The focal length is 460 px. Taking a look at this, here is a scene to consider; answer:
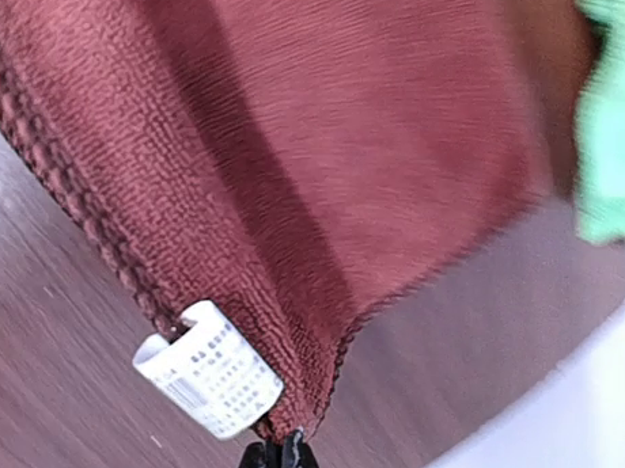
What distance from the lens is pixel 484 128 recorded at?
0.466 ft

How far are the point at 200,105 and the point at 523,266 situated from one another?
140 millimetres

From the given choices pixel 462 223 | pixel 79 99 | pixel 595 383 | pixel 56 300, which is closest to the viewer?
pixel 79 99

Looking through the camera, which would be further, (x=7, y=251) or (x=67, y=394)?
(x=67, y=394)

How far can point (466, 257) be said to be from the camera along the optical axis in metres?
0.161

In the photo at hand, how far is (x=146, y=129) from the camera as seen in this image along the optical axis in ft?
0.340

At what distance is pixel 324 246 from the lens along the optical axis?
0.449ft

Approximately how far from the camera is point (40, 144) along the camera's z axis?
95 millimetres

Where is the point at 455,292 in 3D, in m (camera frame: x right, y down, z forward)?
(0.054, 0.022, 0.166)

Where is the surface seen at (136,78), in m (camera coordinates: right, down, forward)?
(-0.041, -0.037, 0.099)

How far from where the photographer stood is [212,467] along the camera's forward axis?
16.0 cm

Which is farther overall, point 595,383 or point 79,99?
point 595,383

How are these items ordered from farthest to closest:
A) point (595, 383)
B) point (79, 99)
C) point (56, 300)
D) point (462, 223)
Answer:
point (595, 383) → point (462, 223) → point (56, 300) → point (79, 99)

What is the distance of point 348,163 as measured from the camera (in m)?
0.129

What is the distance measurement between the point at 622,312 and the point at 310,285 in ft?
0.657

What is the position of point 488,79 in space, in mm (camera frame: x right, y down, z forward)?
(58, -49, 136)

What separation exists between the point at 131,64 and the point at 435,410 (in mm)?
178

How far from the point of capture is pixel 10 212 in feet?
0.341

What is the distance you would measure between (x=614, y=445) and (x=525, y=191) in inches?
6.48

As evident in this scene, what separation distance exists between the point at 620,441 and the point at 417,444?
4.91 inches

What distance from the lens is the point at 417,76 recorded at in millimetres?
128

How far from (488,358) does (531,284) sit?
1.47 inches

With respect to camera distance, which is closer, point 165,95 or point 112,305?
point 165,95
